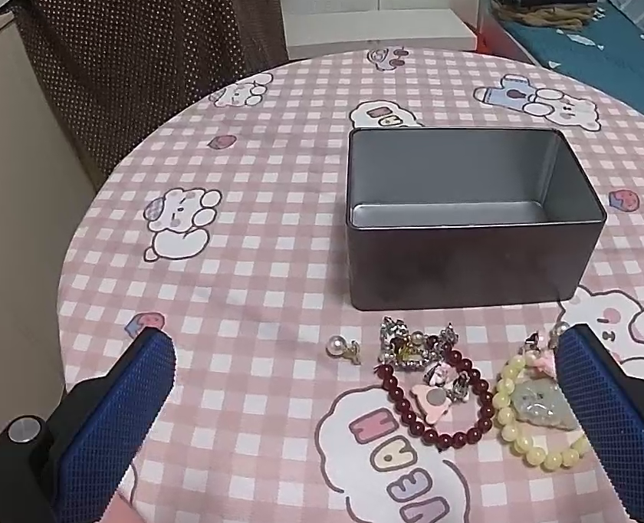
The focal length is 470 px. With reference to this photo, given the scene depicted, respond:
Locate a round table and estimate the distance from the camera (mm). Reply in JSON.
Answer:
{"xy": [231, 283], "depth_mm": 310}

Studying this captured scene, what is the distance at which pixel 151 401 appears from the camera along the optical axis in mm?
102

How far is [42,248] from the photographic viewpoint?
921 mm

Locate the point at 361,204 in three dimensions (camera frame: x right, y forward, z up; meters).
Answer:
(0.029, 0.344, 0.042)

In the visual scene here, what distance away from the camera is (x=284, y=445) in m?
0.232

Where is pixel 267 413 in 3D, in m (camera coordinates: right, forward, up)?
(-0.030, 0.246, -0.082)

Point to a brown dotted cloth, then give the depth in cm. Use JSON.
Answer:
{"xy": [139, 6], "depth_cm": 78.5}

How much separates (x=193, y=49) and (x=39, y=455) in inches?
35.56

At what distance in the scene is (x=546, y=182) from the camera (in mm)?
313

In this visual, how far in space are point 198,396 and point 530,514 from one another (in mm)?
184

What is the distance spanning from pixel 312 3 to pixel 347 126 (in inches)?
52.70

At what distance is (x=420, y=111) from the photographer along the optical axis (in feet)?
1.428

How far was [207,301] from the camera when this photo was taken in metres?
0.300

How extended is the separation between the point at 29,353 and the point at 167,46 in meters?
0.686

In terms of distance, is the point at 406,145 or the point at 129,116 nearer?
the point at 406,145

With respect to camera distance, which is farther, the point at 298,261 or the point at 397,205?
the point at 397,205

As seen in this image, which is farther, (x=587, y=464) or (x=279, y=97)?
(x=279, y=97)

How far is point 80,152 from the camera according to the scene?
109.3 centimetres

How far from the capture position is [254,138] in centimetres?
42.4
